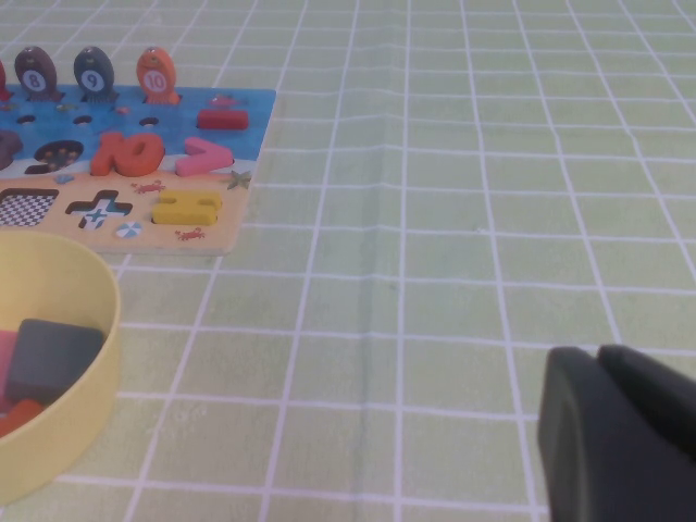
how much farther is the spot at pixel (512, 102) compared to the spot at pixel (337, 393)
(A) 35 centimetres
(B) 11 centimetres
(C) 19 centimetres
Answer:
(C)
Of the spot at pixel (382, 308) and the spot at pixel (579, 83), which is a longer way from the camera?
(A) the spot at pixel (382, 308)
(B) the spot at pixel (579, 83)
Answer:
(B)
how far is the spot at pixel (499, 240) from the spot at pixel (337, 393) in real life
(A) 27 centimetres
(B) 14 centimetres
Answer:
(B)
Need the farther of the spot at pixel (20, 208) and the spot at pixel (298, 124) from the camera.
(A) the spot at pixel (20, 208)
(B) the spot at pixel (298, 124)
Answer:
(B)
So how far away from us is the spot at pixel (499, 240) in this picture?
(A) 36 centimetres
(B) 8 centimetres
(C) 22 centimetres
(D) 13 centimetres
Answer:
(A)
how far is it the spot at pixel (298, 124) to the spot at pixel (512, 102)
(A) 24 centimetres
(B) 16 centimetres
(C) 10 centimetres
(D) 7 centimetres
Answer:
(B)
